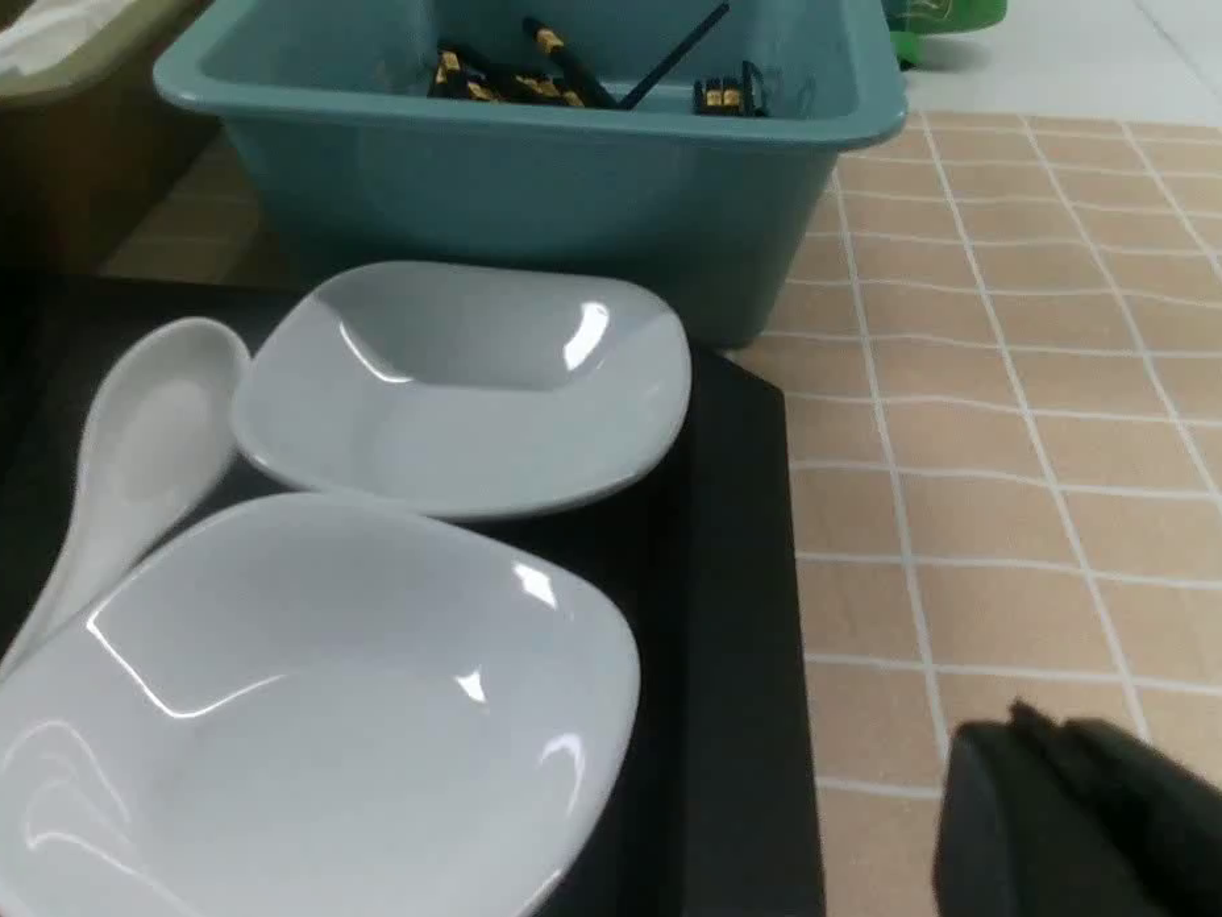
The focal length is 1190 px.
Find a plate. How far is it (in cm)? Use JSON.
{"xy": [465, 393], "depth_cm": 38.5}
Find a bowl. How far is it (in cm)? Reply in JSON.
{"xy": [290, 759], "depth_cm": 27.0}
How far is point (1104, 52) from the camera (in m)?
0.70
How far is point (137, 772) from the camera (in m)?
0.26
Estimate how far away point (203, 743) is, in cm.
27.1
